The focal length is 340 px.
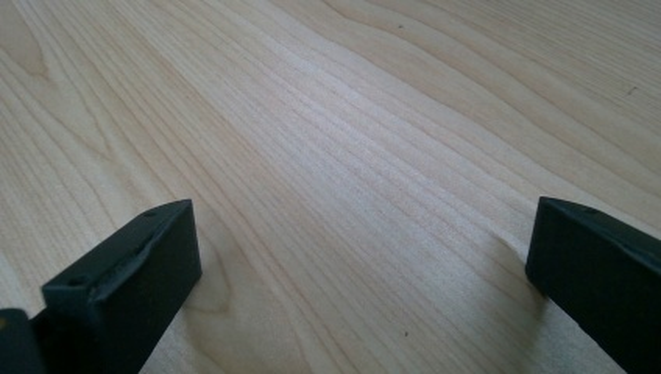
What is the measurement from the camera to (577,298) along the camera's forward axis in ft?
0.24

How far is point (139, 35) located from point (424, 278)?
154 mm

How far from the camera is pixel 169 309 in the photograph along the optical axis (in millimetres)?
74

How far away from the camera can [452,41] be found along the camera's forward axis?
14.3 centimetres

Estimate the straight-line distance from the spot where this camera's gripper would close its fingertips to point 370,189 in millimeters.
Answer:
7

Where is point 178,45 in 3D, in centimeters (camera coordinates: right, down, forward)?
(-6.5, -6.0, 14.5)

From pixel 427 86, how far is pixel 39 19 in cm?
17.9

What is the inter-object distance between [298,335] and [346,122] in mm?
74

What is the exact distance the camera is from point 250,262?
103 mm

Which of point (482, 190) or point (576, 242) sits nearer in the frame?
point (576, 242)

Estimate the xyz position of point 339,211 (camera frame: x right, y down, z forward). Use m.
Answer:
(0.003, 0.008, 0.110)

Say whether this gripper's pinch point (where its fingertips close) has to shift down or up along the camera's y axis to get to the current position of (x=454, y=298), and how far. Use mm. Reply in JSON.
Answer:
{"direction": "down", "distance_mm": 26}

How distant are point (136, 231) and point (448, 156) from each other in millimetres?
97

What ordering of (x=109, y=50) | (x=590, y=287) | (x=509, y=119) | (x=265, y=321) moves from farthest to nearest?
(x=109, y=50)
(x=509, y=119)
(x=265, y=321)
(x=590, y=287)

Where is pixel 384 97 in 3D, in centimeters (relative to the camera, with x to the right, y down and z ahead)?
(2.1, -3.4, 13.0)

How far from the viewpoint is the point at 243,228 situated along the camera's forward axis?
10.8cm

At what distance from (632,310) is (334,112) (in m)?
0.10

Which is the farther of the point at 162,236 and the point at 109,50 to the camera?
the point at 109,50

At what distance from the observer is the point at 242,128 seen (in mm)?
125

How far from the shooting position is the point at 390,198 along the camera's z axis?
11.1 centimetres

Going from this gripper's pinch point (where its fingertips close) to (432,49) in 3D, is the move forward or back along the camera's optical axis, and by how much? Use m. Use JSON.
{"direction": "forward", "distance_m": 0.029}

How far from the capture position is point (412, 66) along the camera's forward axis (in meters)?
0.14

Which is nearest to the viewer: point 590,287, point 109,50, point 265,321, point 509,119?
point 590,287

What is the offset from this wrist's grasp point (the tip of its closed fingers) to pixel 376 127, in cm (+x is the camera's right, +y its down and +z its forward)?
(0.8, -2.8, 1.2)

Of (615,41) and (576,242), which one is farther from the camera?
(615,41)

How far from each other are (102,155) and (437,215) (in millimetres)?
119

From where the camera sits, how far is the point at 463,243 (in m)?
0.10
